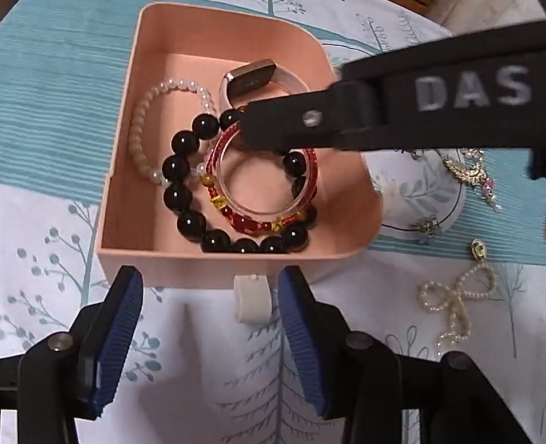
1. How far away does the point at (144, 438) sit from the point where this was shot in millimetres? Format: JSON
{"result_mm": 135}
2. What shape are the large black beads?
Round, like small balls
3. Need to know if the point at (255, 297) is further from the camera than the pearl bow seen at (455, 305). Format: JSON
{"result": false}
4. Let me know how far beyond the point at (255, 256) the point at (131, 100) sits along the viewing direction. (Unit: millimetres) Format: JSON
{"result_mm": 41}
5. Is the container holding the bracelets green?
No, it's a peachy pink
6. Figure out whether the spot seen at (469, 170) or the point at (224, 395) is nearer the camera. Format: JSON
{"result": "point at (224, 395)"}
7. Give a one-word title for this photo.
Jewelry
